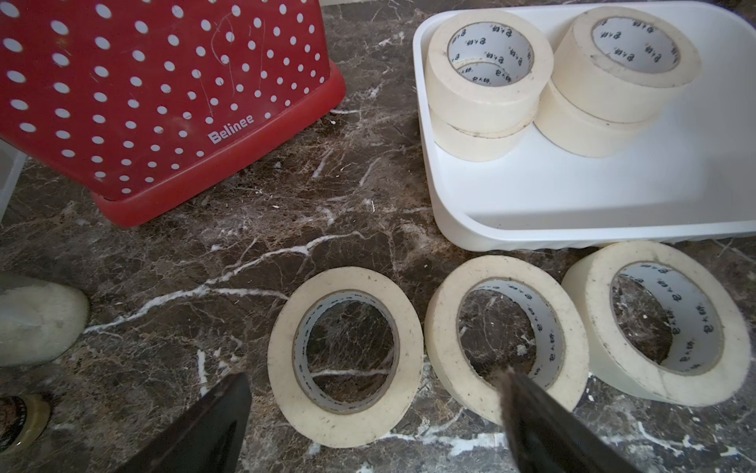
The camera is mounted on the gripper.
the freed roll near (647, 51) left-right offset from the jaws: right 28.5cm
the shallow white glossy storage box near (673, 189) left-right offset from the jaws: right 31.8cm
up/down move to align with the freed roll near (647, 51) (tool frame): up 12.4cm
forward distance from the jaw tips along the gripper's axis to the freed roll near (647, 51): 26.6cm
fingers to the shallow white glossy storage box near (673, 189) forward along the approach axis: 21.0cm
